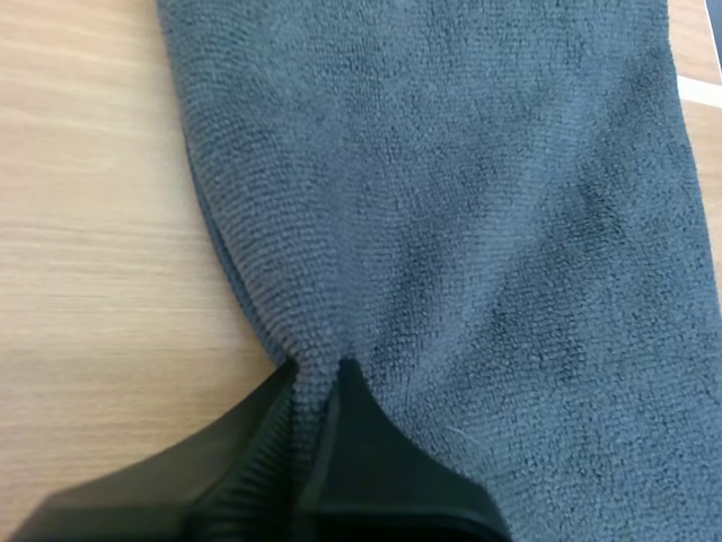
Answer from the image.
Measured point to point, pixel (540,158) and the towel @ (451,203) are 4.2 centimeters apart.
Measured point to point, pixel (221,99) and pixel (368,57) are 5.2 centimeters apart.
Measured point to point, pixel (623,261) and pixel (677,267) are 2.5 centimeters apart.
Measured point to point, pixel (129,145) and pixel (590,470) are 16.8 centimeters apart.
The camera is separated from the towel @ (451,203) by 14.4 centimeters.
